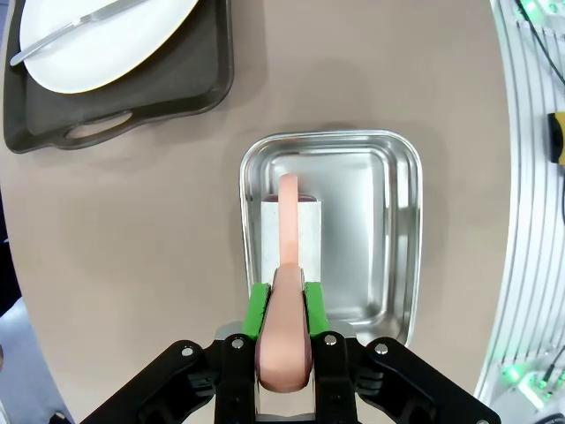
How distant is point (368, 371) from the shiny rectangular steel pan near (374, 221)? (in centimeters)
18.9
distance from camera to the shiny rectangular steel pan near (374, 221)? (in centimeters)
27.2
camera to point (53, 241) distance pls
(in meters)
0.308
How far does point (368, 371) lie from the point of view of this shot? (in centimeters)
9.6
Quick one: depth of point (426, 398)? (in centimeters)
7.7
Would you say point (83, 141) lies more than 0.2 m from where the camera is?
yes
